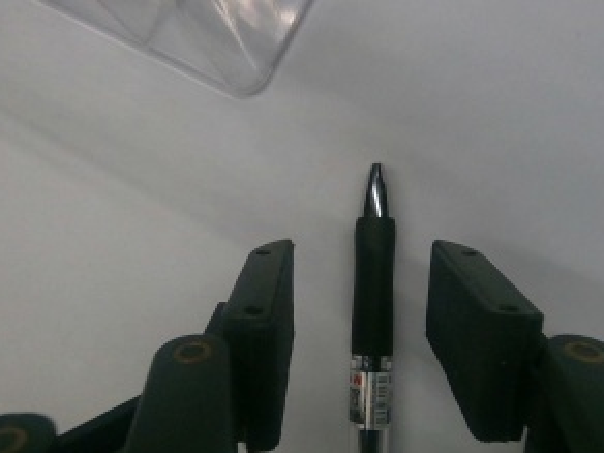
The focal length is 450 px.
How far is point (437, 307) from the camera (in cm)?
9.2
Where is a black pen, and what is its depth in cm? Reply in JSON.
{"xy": [373, 232], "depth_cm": 12.5}
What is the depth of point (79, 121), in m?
0.151
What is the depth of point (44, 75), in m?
0.154
